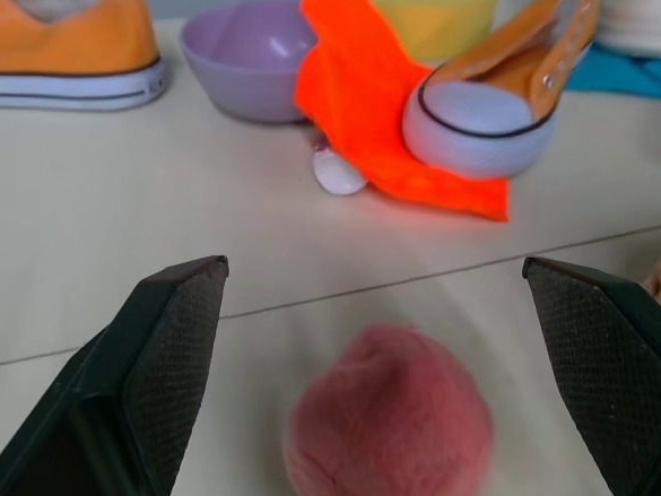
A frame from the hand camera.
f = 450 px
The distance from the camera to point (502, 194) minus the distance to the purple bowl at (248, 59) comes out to -9.7 cm.
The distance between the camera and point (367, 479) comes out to 11.9 cm.
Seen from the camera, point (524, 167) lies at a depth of 27.5 cm.
